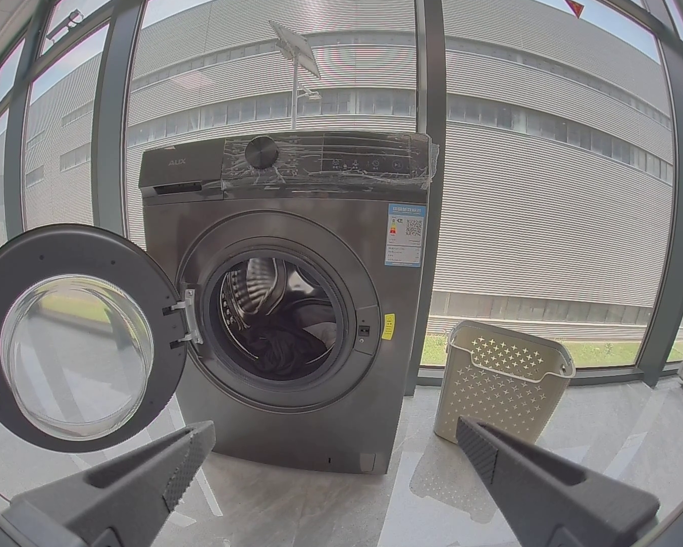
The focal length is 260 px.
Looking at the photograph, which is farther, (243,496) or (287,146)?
(243,496)

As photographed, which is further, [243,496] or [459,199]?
[459,199]

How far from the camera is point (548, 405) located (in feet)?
1.81

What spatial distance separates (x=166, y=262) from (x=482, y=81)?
4.002ft

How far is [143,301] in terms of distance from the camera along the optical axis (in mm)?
436

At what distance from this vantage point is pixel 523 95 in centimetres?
81.2

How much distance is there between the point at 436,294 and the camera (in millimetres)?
1040

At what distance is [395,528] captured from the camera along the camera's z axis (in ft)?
1.53

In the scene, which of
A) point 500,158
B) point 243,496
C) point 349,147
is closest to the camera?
point 349,147

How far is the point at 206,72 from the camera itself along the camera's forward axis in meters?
0.95

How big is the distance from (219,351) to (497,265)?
3.403 ft

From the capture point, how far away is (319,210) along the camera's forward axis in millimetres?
466

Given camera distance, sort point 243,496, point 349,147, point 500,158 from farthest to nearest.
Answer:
point 500,158, point 243,496, point 349,147

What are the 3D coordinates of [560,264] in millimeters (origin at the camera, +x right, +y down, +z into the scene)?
(954, -53, 948)

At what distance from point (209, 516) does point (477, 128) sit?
4.952ft

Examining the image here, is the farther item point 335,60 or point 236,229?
point 335,60

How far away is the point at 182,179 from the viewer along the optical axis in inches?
18.06

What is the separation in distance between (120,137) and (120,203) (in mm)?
356

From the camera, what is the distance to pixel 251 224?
48.4cm

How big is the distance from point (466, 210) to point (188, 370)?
1.06 metres

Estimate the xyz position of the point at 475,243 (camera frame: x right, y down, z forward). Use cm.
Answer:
(53.1, -12.2, 97.6)

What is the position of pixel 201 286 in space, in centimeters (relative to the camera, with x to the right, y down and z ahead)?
(-30.3, 2.5, 52.7)

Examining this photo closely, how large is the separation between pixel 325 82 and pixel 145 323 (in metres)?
1.04
